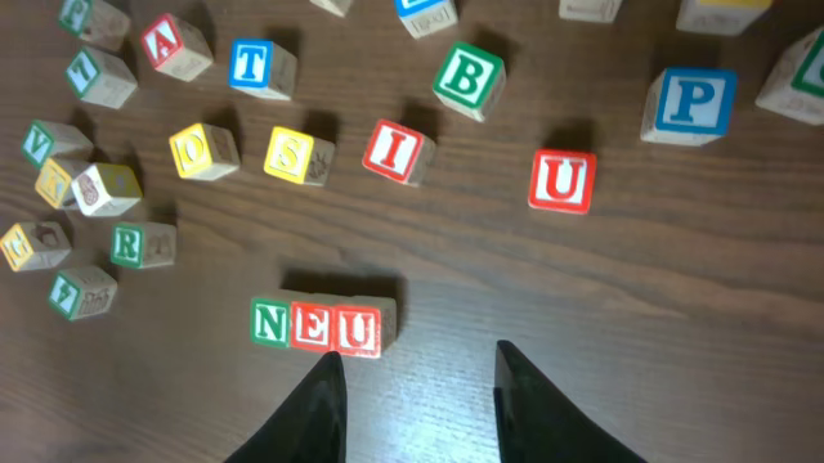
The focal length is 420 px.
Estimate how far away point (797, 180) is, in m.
0.208
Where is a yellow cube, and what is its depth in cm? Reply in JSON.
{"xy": [301, 153], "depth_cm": 25.7}
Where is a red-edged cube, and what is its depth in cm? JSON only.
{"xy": [561, 167], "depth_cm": 21.3}
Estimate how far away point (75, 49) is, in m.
0.351
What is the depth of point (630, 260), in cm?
23.2
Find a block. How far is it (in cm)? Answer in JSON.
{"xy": [98, 75], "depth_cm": 30.4}
